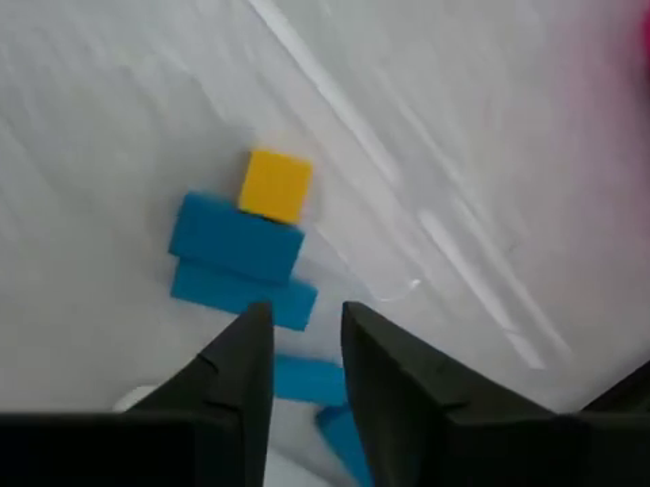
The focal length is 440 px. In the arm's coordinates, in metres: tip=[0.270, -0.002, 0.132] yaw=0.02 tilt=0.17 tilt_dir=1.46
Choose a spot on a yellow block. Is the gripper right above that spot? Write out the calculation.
Yellow block: pixel (276, 183)
Going straight down, the gripper lands at: (284, 241)
Offset right in the picture ≈ -0.003 m
Offset up in the picture ≈ 0.028 m
Picture right, in the arm's axes = (cos(yaw), sin(yaw)) = (cos(0.02), sin(0.02)) = (1.000, 0.020)
Picture up, in the arm's axes = (-sin(yaw), cos(yaw)) = (-0.020, 1.000)
Move = offset right × picture right + offset up × picture up = -0.003 × (1.000, 0.020) + 0.028 × (-0.020, 1.000) = (-0.004, 0.028) m
New position = tip + move = (0.270, -0.002) + (-0.004, 0.028) = (0.266, 0.026) m
Distance to move = √((-0.004)² + 0.028²) = 0.028 m
Lined up (within 0.02 m)? 0.028 ≥ 0.02, so no
